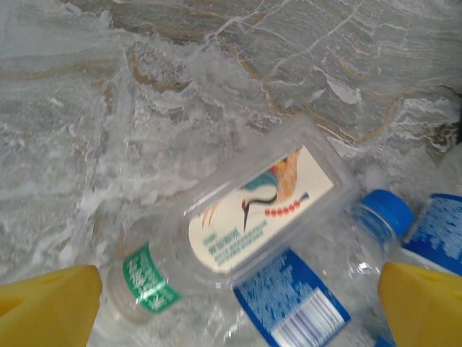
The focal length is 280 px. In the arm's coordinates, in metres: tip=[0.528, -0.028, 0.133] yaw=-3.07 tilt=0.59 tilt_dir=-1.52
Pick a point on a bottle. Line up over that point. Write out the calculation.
Bottle: pixel (227, 227)
Going straight down, the gripper lands at: (237, 257)
Error right in the image: about -0.005 m
Error up in the image: about 0.014 m
Image right, in the arm's axes = (cos(yaw), sin(yaw)) = (cos(-3.07), sin(-3.07)) = (-0.997, -0.072)
Image up, in the arm's axes = (-sin(yaw), cos(yaw)) = (0.072, -0.997)
Move = error right * image right + error up * image up = -0.005 * (-0.997, -0.072) + 0.014 * (0.072, -0.997) = (0.006, -0.014) m
Target = tip + move = (0.528, -0.028) + (0.006, -0.014) = (0.534, -0.042) m
Length of the move = sqrt(0.006^2 + (-0.014)^2) = 0.015 m
Lined up before the move (within 0.02 m)? 0.015 < 0.02, so yes
